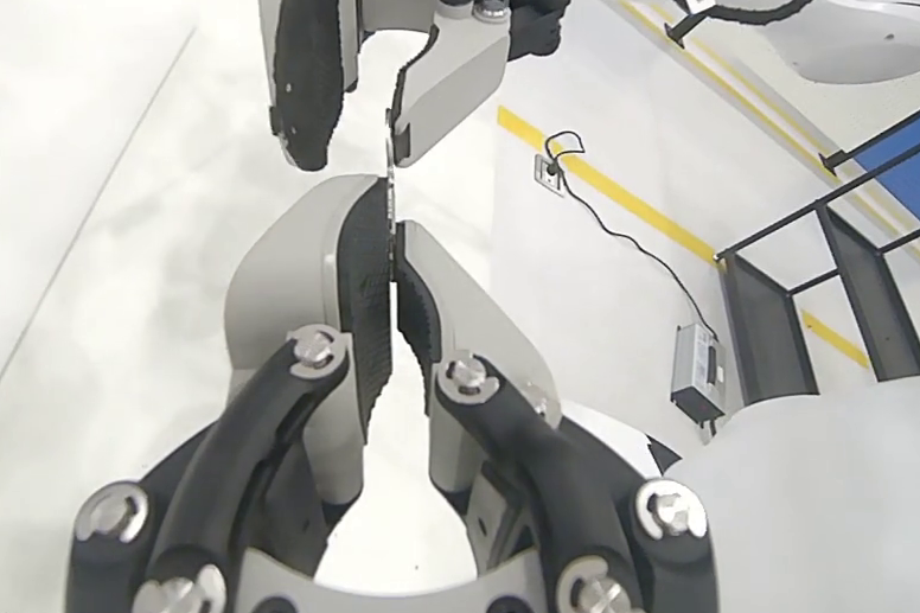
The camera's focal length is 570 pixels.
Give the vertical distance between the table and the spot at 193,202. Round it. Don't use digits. Zero centimetres
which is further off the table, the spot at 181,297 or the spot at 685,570 The spot at 685,570
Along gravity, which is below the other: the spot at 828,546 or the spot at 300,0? The spot at 828,546
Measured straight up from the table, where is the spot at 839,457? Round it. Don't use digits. Thirteen centimetres
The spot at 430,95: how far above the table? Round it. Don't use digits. Eighteen centimetres
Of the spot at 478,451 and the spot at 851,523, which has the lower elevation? The spot at 851,523
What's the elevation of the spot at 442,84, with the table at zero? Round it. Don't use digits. Eighteen centimetres
